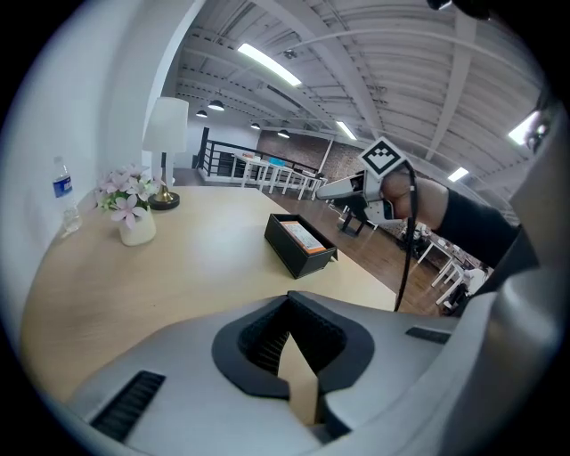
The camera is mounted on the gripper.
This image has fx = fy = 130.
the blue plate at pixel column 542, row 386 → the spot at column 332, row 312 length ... Blue plate not visible.
pixel of the container ... column 287, row 250
the spot at column 342, row 122 depth value ... 2.97 m.
proximity winner the spot at column 343, row 162 vs the spot at column 408, row 194 ... The spot at column 408, row 194.
